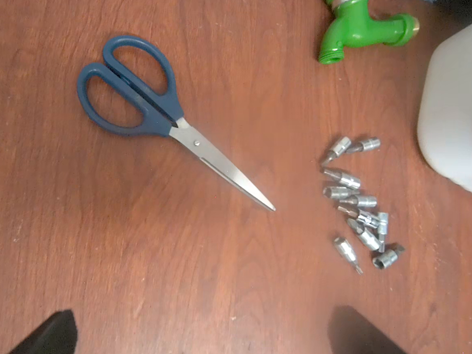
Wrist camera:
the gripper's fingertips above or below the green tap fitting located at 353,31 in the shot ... below
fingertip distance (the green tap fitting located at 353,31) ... 244 millimetres
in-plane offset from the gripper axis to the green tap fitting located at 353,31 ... right: 127 millimetres; up: 76 millimetres
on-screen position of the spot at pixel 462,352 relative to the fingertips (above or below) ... below
